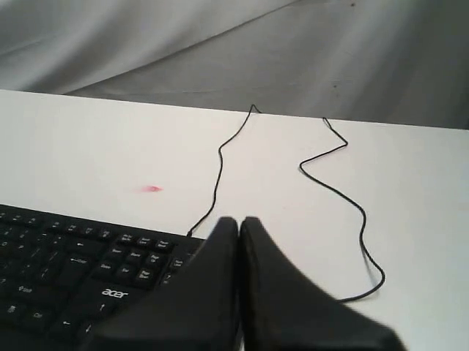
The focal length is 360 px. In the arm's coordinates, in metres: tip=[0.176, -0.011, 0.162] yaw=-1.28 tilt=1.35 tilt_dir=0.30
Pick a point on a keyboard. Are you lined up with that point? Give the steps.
Keyboard: pixel (72, 270)
Spot straight below the gripper: below the image
Error right in the image ~ -0.142 m
Error up in the image ~ 0.131 m
Image right, in the arm's axes = (cos(yaw), sin(yaw)) = (cos(-1.28), sin(-1.28)) = (0.287, -0.958)
Image up, in the arm's axes = (-sin(yaw), cos(yaw)) = (0.958, 0.287)
Move = error right * image right + error up * image up = -0.142 * (0.287, -0.958) + 0.131 * (0.958, 0.287) = (0.085, 0.174) m
Goal = tip + move = (0.176, -0.011) + (0.085, 0.174) = (0.261, 0.163) m
Length of the move = sqrt(0.085**2 + 0.174**2) = 0.194 m
Lined up (within 0.02 m)? 0.194 >= 0.02, so no
